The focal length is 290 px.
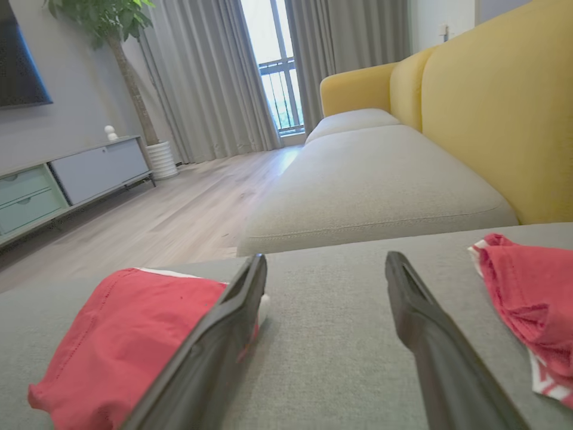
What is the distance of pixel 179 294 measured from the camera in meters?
0.251

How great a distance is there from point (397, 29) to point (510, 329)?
3600 millimetres

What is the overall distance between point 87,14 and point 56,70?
0.592m

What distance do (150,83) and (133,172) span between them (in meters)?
1.453

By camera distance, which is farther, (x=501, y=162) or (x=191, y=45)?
(x=191, y=45)

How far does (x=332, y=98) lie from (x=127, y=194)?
2.096 meters

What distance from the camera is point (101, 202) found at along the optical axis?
2.884 m

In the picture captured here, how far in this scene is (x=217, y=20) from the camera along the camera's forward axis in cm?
338.7

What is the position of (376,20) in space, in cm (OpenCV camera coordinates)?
(92.1, -199.6, 304.0)

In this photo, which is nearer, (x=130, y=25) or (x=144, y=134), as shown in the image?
(x=130, y=25)

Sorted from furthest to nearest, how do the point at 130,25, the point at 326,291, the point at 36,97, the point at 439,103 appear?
the point at 130,25
the point at 36,97
the point at 439,103
the point at 326,291

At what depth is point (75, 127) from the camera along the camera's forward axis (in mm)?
2689

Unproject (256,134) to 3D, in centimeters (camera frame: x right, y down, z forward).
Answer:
(-35.7, -98.6, 376.2)

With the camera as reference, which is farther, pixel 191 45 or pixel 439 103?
pixel 191 45

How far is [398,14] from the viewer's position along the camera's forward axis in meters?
2.980

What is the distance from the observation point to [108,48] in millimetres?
3156

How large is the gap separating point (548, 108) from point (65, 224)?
2.881 meters

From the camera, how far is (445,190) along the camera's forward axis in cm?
54.5

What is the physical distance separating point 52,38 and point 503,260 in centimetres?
350.1

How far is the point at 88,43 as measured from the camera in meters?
2.964

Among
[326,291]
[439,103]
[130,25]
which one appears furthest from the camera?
[130,25]

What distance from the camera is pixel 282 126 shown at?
384.5cm

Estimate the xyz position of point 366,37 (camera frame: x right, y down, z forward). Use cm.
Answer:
(83.6, -185.7, 311.7)
